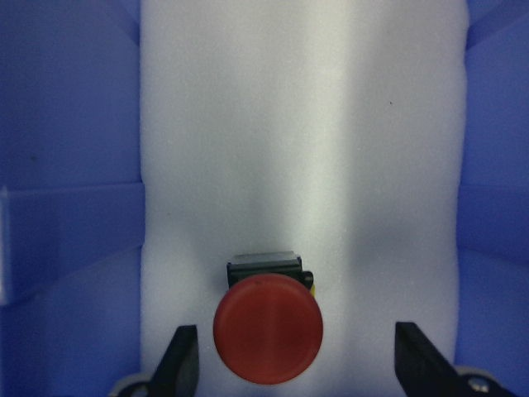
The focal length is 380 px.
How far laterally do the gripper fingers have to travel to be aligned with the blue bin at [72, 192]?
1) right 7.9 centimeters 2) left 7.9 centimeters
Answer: 2
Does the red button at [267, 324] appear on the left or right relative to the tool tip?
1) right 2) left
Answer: 2
